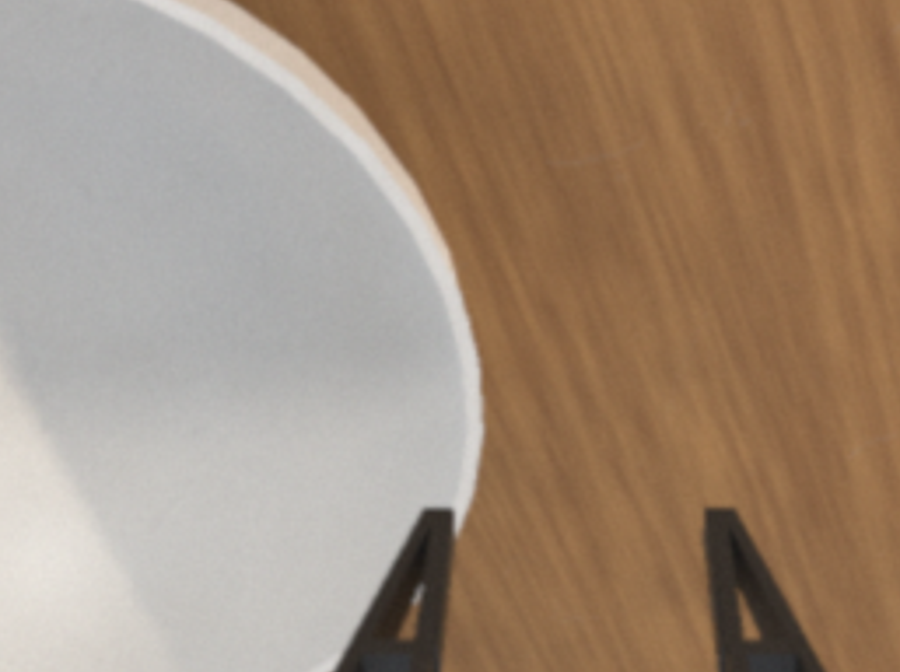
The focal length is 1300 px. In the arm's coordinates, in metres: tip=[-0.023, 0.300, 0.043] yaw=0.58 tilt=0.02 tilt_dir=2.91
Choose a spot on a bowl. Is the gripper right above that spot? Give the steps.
Bowl: pixel (43, 330)
Going straight down, the gripper lands at: (588, 85)
Error right in the image ≈ -0.136 m
Error up in the image ≈ -0.067 m
Image right, in the arm's axes = (cos(yaw), sin(yaw)) = (cos(0.58), sin(0.58)) = (0.836, 0.548)
Image up, in the arm's axes = (-sin(yaw), cos(yaw)) = (-0.548, 0.836)
Move = error right × image right + error up × image up = -0.136 × (0.836, 0.548) + (-0.067) × (-0.548, 0.836) = (-0.077, -0.131) m
Goal = tip + move = (-0.023, 0.300) + (-0.077, -0.131) = (-0.100, 0.169) m
Distance to move = √((-0.077)² + (-0.131)²) = 0.152 m
Lined up (within 0.02 m)? 0.152 ≥ 0.02, so no
